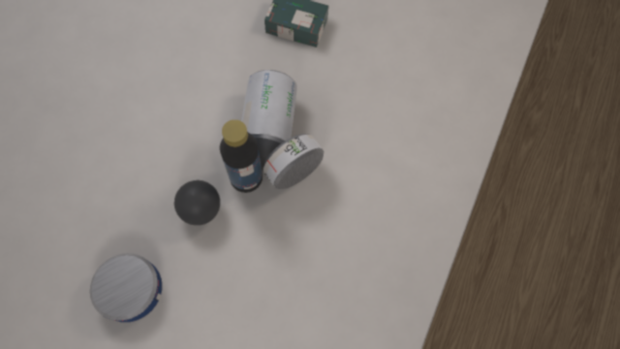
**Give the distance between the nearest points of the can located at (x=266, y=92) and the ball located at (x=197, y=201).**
~0.069 m.

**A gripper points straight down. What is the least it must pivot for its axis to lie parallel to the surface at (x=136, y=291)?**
~90 degrees.

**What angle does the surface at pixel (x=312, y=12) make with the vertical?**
~90 degrees.

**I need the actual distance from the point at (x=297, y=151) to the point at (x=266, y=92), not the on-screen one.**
~0.106 m.

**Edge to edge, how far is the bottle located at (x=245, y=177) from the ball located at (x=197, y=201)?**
~0.024 m.

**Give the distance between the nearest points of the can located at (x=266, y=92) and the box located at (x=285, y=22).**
~0.101 m.

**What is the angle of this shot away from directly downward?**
~22 degrees.

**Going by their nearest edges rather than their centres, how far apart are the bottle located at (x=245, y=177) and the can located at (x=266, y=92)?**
~0.008 m.

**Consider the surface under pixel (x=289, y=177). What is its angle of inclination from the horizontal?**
~90 degrees.

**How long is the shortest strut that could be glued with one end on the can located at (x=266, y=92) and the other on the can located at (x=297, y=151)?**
~0.005 m.

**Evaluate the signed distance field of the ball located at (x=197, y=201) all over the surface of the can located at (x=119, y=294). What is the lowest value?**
~0.068 m.

